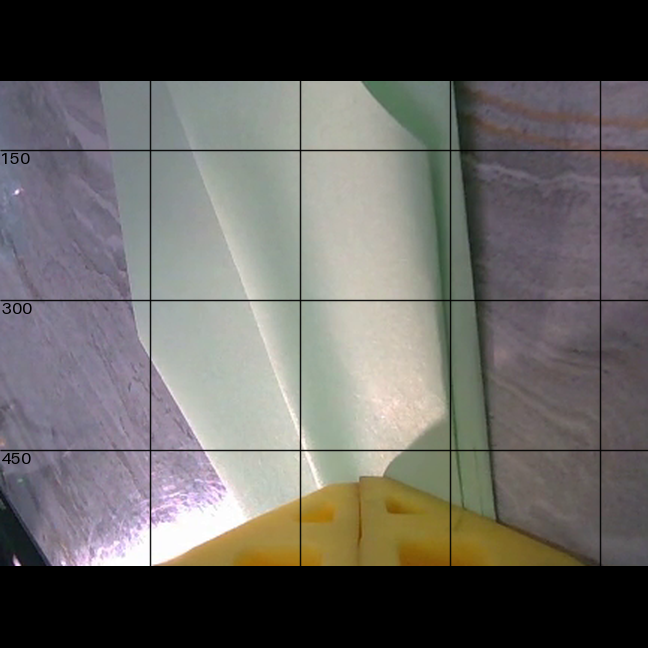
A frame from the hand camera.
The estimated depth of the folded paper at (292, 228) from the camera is 9.0 centimeters.
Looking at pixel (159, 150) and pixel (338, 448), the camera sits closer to pixel (338, 448).
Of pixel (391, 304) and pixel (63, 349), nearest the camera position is pixel (391, 304).
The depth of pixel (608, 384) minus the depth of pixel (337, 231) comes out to -2.1 centimeters.
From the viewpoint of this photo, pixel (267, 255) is 9.7 centimeters away.
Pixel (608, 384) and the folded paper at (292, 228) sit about 5.0 centimeters from each other.
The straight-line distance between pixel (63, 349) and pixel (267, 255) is 13.6 centimeters.
